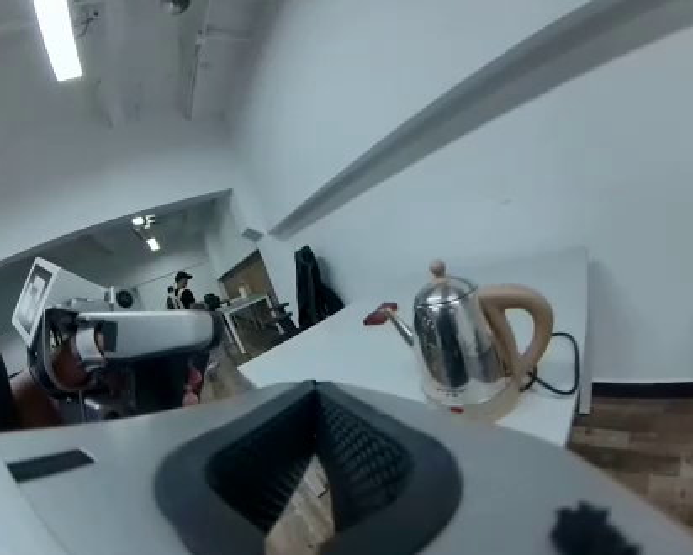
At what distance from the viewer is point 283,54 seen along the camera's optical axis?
4.496ft

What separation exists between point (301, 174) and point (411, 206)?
0.876 meters

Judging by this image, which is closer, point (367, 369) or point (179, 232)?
point (367, 369)

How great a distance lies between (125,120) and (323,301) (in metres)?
2.940

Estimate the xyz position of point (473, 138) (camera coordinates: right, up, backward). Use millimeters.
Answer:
(563, 584, -958)

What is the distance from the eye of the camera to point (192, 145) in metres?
2.293

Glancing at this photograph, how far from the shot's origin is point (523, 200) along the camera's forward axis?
0.918 metres

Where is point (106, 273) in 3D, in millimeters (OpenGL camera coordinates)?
(-5081, -23, -4069)

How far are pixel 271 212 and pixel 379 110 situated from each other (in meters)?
1.627

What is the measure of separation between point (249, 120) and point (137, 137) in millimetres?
1327

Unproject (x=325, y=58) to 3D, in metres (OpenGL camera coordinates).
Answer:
(-0.091, 1.251, -1.147)

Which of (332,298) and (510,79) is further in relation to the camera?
(332,298)

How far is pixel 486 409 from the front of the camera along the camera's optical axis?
33.2 centimetres

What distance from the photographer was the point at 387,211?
1.507 metres

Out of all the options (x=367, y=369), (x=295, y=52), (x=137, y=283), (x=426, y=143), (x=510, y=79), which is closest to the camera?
(x=367, y=369)

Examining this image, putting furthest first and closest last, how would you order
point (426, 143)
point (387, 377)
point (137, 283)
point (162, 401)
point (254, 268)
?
point (137, 283), point (254, 268), point (426, 143), point (387, 377), point (162, 401)

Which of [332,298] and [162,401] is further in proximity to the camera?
[332,298]

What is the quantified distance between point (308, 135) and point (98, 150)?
2358mm

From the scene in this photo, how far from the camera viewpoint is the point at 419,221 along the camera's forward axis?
4.455ft

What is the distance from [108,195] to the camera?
71.30 inches

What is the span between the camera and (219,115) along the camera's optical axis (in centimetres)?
247.3

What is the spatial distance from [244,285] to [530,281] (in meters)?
4.326

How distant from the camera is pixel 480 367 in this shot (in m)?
0.324
